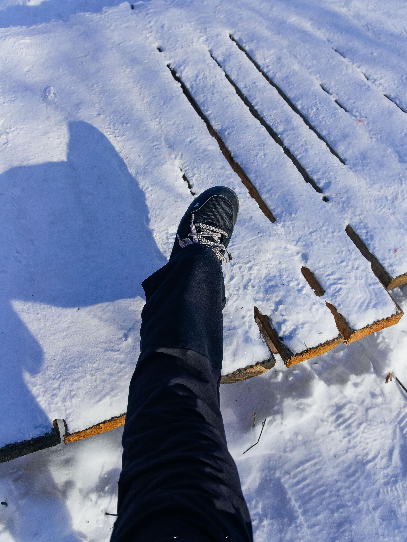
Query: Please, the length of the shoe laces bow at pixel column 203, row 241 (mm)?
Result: 111 mm
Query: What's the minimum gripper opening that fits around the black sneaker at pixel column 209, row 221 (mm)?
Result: 101 mm
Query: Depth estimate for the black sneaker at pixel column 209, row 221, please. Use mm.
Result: 786 mm
